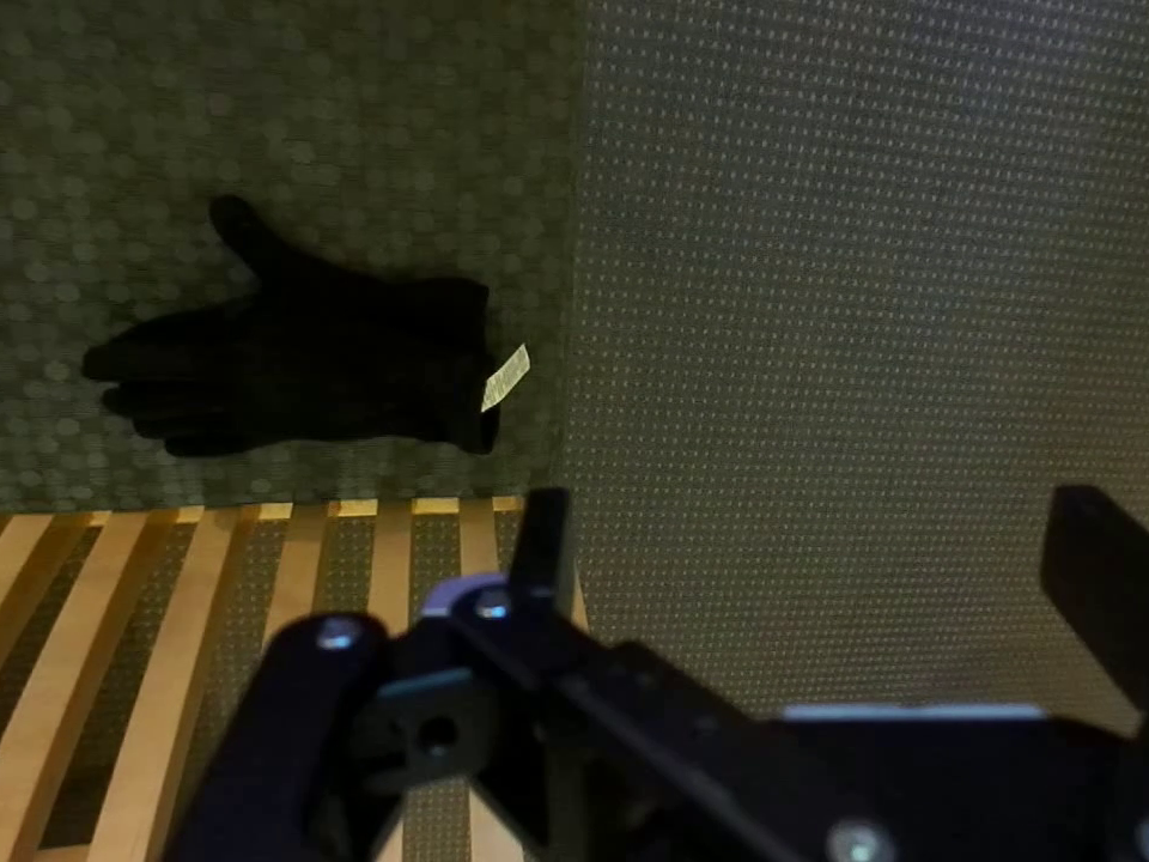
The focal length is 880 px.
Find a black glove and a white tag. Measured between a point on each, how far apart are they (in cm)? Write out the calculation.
Black glove: pixel (321, 358), depth ≈ 56.7 cm
White tag: pixel (504, 377), depth ≈ 62.7 cm
Gap across the image ≈ 10.9 cm
Depth gap = 62.7 − 56.7 = 6.0 cm
Total distance = √(gap across the image² + depth gap²) = √(10.9² + 6.0²) = 12.4 cm
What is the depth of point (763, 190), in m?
1.348
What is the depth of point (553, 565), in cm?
12.8
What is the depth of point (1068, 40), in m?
1.348
